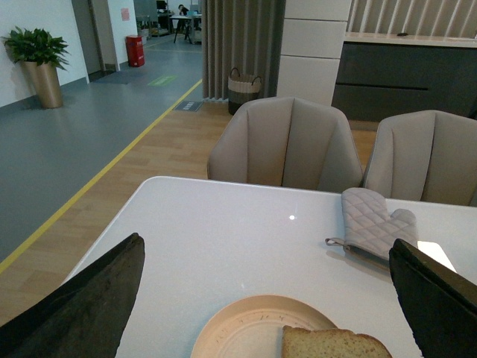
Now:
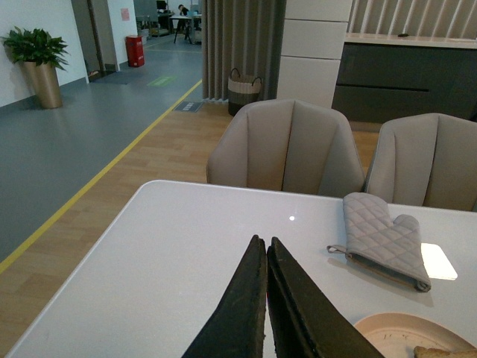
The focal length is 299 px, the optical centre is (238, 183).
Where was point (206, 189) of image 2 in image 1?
[207, 185]
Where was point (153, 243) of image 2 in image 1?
[155, 236]
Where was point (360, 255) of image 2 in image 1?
[357, 247]
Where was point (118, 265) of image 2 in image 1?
hidden
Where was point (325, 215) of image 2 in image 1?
[324, 209]
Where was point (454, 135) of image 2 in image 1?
[450, 131]
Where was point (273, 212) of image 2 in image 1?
[273, 207]
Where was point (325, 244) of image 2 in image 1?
[323, 237]
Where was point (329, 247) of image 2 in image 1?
[327, 240]
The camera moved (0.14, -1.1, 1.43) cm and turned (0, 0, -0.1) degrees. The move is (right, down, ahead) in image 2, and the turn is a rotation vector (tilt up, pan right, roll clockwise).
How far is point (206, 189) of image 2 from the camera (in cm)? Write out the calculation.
In image 1: (207, 185)
Lens distortion: small
Without the rotation = (207, 185) rotated by (0, 0, 0.1) degrees = (207, 185)
Parallax in y = 185 - 189 = -4 px, too small to triangulate
Depth: about 80.4 cm
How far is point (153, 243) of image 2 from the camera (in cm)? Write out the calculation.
In image 1: (155, 236)
Lens distortion: small
Without the rotation = (155, 236) rotated by (0, 0, 0.1) degrees = (155, 236)
Parallax in y = 236 - 243 = -7 px, too small to triangulate
Depth: about 60.6 cm
